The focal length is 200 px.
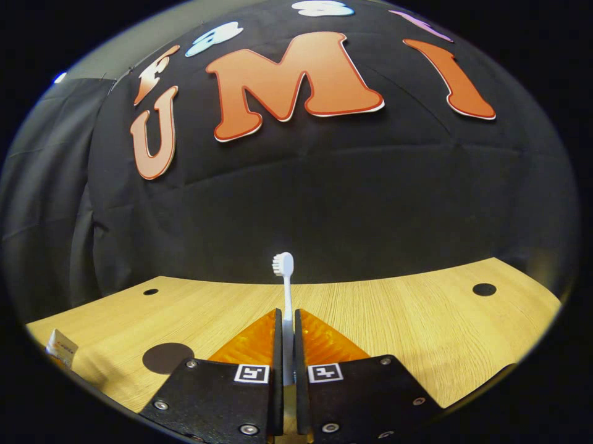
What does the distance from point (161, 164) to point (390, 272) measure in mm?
720

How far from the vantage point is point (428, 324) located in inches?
8.37

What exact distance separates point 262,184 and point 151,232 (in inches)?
19.66

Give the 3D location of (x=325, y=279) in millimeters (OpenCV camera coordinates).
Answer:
(72, 154, 456)

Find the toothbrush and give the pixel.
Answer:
[286,290]

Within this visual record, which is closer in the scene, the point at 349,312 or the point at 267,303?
the point at 349,312

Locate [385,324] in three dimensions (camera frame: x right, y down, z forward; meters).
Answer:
(0.142, 0.179, 0.251)

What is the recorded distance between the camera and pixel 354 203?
389 mm

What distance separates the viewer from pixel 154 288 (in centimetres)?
50.5

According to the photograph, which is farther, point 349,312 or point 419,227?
point 419,227

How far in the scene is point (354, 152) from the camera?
14.10 inches

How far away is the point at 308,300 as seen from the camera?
1.267ft

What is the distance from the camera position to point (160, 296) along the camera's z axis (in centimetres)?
44.2

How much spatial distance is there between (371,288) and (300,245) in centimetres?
19.4

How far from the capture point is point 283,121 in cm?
37.0

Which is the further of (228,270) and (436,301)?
(228,270)

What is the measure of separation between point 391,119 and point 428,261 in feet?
1.166

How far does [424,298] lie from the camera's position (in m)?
0.288
